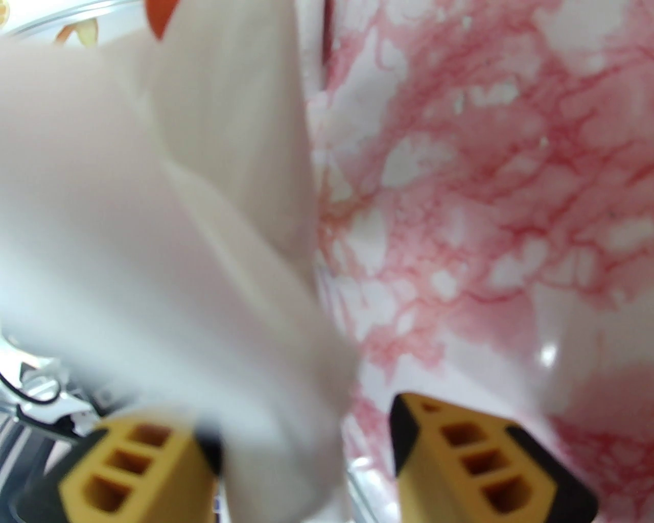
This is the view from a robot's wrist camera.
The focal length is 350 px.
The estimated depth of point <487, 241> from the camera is 11 cm.
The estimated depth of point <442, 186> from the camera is 14 cm.
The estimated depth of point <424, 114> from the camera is 14 cm.
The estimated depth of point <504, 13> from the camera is 8 cm.
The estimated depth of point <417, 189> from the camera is 16 cm.
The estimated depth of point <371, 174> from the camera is 20 cm.
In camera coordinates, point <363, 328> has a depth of 23 cm.
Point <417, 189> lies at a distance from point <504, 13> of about 10 cm.
